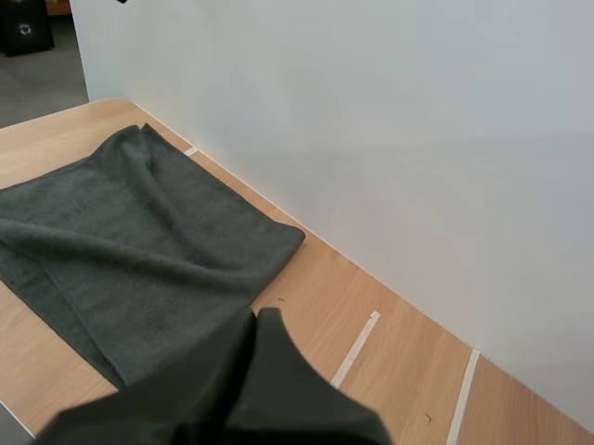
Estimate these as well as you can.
> depth of the towel at (x=138, y=232)
(A) 0.278 m
(B) 0.529 m
(C) 1.007 m
(B) 0.529 m
> What depth would a depth sensor at the camera report for the spot at (x=35, y=301)?
(A) 0.196 m
(B) 0.429 m
(B) 0.429 m
> How far do you reckon the spot at (x=237, y=305) is from the spot at (x=443, y=28)?
(A) 0.602 m
(B) 0.877 m
(C) 0.283 m
(D) 0.413 m
(D) 0.413 m
> Given the spot at (x=348, y=383) and the spot at (x=174, y=93), return the one closer to the camera.
(A) the spot at (x=348, y=383)
(B) the spot at (x=174, y=93)
(A) the spot at (x=348, y=383)
